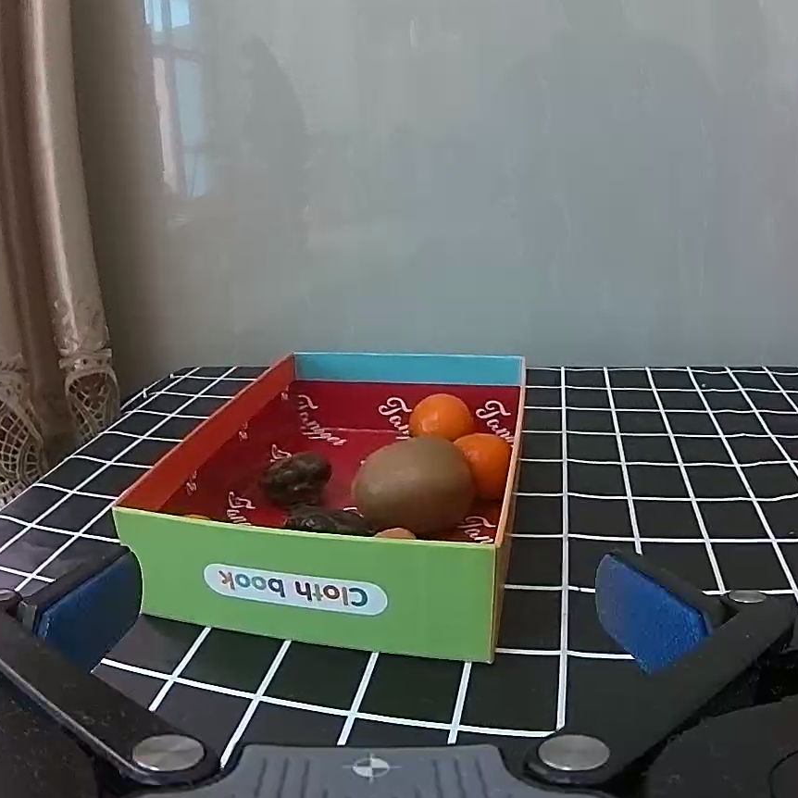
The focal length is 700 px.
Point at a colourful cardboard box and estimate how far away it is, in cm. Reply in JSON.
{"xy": [235, 573], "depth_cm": 28.0}
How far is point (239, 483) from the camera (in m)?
0.419
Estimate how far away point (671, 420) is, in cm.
49.5
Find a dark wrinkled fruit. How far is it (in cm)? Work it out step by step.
Location: (292, 481)
Edges: (261, 486), (331, 475)
Size in the image = sqrt((331 - 261)**2 + (486 - 475)**2) = 71 px
Actual size ~ 4.1 cm
Distance = focal length * actual size / size in the image = 700 * 4.1 / 71 = 40.4 cm
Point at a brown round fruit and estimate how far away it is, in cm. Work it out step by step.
Location: (416, 485)
Edges: (353, 486), (474, 486)
Size in the image = 474 - 353 = 121 px
Actual size ~ 6.3 cm
Distance = focal length * actual size / size in the image = 700 * 6.3 / 121 = 36.4 cm
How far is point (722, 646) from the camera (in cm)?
7.7
